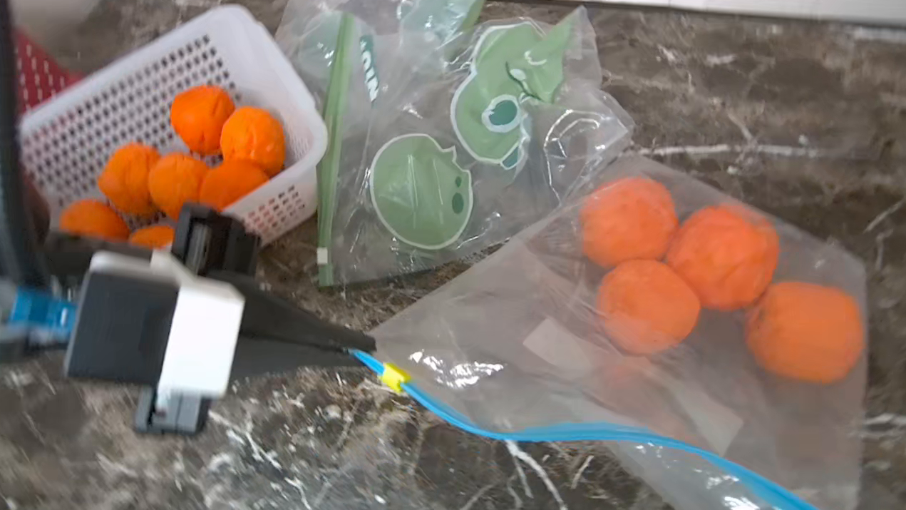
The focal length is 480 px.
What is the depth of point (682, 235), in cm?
37.6
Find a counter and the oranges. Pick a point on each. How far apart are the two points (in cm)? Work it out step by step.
Counter: pixel (371, 493), depth ≈ 38.3 cm
Oranges: pixel (723, 257), depth ≈ 35.2 cm
Gap in the image plane ≈ 31.4 cm
Depth gap = 38.3 − 35.2 = 3.1 cm
Total distance = √(gap in the image plane² + depth gap²) = √(31.4² + 3.1²) = 31.6 cm
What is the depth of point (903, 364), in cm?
35.2
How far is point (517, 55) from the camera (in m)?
0.48
